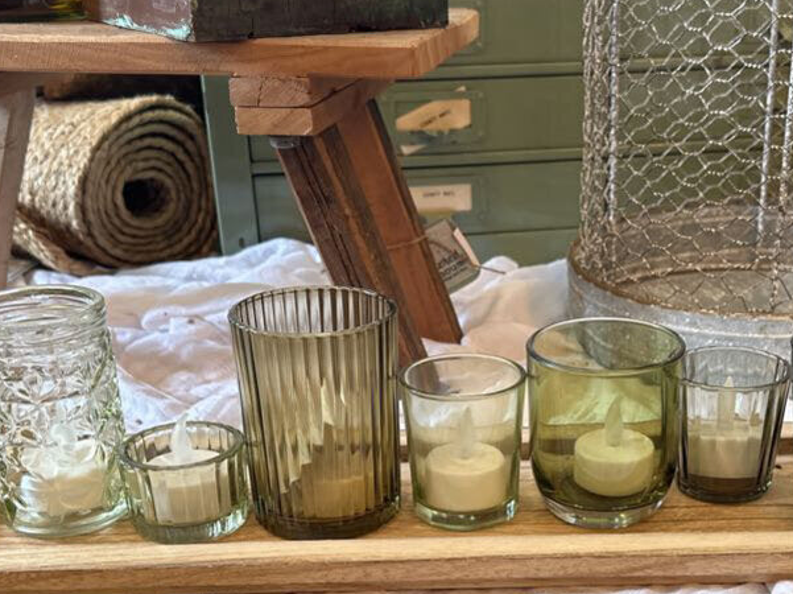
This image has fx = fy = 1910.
### Does the embossed clear glass votive at column 48, row 407 appear closer to the camera than the wooden stool leg at column 370, row 223 in this picture?
Yes

### From where this photo was taken, how far away is the glass votive holder at column 318, row 408? Roughly is fine. Reply in plain English.
The distance from the camera to the glass votive holder at column 318, row 408 is 83 centimetres.

### I'm wondering how far the embossed clear glass votive at column 48, row 407 is from the glass votive holder at column 318, row 408. Roughly is fine. Reply in plain English.
The Euclidean distance from the glass votive holder at column 318, row 408 to the embossed clear glass votive at column 48, row 407 measures 13 centimetres.

